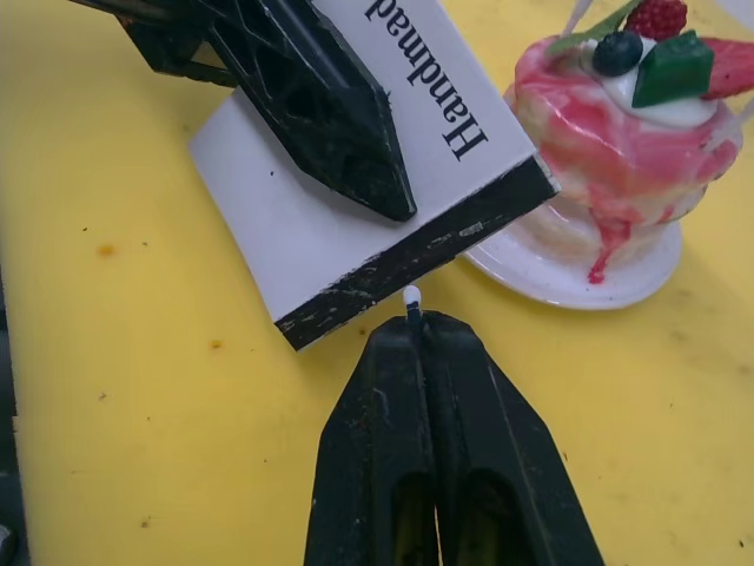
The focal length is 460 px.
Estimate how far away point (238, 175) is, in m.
0.134
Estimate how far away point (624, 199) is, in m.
0.158
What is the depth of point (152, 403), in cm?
14.2
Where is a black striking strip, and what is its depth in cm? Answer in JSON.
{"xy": [522, 189], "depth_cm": 10.7}
